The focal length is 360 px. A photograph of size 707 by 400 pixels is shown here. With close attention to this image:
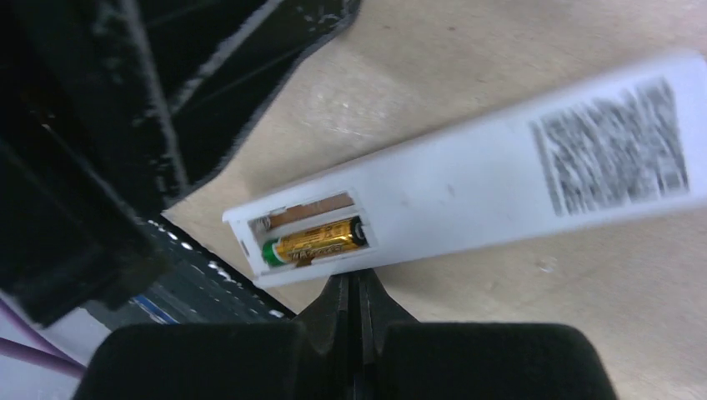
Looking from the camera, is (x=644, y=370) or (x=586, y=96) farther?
(x=644, y=370)

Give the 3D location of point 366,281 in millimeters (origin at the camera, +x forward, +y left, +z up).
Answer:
(120, -2, -25)

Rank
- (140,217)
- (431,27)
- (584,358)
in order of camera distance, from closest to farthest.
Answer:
(584,358) → (140,217) → (431,27)

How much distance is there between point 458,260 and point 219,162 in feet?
0.309

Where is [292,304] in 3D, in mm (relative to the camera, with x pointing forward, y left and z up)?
(177, 33, -49)

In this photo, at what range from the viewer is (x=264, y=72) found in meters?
0.086

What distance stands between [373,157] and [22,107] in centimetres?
8.1

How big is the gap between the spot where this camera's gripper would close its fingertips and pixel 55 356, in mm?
282

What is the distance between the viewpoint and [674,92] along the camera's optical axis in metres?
0.082

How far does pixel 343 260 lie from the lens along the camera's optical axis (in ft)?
0.420

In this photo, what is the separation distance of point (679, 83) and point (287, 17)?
0.295 feet

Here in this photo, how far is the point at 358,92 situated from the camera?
12.4cm

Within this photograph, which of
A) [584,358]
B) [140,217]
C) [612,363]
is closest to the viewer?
[584,358]

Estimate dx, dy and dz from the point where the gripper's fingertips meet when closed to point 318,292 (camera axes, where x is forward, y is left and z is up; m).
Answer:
(0.020, 0.018, -0.015)

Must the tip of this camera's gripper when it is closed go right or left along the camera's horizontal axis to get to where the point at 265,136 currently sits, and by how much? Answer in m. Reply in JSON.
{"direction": "left", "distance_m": 0.036}

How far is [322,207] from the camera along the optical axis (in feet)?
0.423

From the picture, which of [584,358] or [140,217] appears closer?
[584,358]

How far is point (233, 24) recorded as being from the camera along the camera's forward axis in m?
0.066

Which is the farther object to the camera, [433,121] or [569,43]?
[433,121]

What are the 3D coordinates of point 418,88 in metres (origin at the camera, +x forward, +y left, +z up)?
(0.116, -0.019, 0.037)

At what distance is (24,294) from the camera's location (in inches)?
1.70

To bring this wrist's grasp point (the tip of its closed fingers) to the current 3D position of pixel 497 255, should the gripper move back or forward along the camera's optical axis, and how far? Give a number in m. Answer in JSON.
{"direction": "back", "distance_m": 0.019}

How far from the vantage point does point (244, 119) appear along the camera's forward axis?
81mm

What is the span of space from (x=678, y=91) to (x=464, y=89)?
5.1 cm

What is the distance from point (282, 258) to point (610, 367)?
12.8cm

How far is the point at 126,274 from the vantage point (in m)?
0.051

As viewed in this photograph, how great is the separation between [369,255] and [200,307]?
0.126 meters
